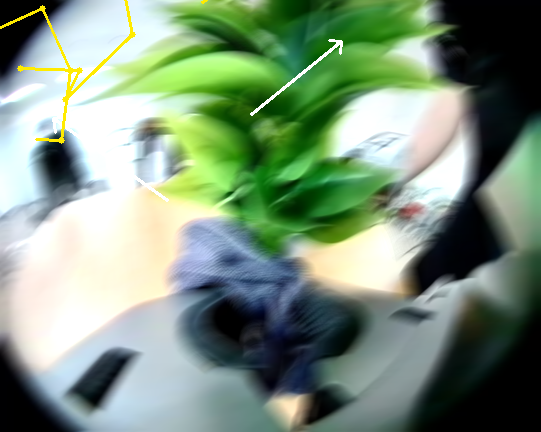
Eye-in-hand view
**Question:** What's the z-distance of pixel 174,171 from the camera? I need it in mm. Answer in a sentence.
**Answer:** Looking through the camera, pixel 174,171 is about 547 millimetres away.

